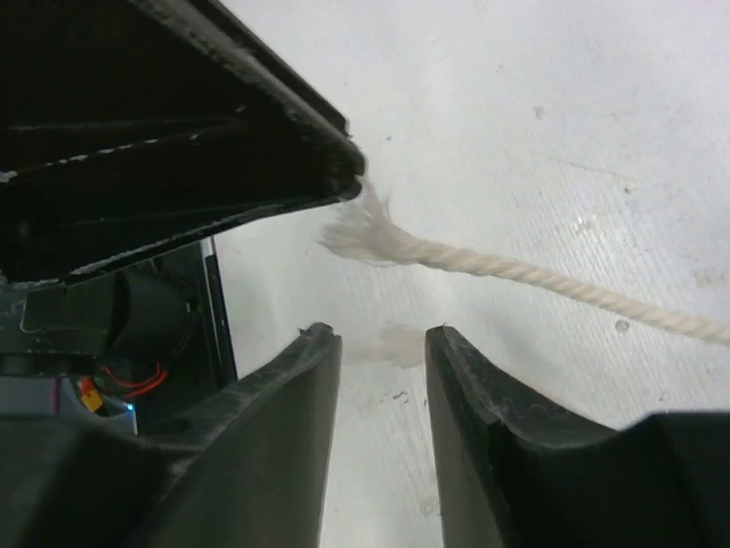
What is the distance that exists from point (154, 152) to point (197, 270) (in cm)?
27.9

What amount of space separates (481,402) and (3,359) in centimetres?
25.4

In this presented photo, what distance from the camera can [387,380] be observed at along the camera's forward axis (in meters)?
0.30

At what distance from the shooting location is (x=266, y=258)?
0.35m

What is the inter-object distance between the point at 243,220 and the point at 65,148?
1.51 inches

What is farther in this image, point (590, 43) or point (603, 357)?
point (590, 43)

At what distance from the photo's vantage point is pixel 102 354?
0.27m

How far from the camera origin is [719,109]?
0.850 feet

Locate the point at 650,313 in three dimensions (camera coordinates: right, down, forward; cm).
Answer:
(15.0, 2.1, 25.0)

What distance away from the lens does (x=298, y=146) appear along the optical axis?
11.2 centimetres

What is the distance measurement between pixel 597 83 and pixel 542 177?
0.07m

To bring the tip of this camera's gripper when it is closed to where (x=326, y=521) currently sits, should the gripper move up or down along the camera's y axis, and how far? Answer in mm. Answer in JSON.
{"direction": "down", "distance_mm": 130}

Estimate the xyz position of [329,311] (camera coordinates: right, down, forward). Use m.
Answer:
(-0.023, 0.024, 0.326)

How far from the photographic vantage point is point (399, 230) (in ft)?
1.04

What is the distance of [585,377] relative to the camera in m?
0.26

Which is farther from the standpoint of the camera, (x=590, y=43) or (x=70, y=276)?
(x=590, y=43)

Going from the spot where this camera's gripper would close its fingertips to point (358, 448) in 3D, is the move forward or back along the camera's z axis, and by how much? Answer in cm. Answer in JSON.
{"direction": "forward", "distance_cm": 15.0}

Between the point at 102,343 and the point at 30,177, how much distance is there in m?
0.20

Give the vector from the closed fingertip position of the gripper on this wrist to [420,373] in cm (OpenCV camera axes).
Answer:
(2.8, 4.1, 14.5)

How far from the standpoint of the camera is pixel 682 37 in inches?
10.79

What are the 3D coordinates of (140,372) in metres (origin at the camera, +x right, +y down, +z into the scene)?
(-0.157, 0.070, 0.356)

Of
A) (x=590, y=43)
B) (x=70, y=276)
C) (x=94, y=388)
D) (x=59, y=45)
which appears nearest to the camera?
(x=59, y=45)

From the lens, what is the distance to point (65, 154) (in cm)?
9.7

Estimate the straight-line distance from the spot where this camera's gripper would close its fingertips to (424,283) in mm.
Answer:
159

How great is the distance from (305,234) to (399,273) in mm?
76

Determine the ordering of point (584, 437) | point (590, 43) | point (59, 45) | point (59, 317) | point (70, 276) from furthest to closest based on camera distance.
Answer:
point (590, 43)
point (59, 317)
point (70, 276)
point (59, 45)
point (584, 437)

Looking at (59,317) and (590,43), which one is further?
(590,43)
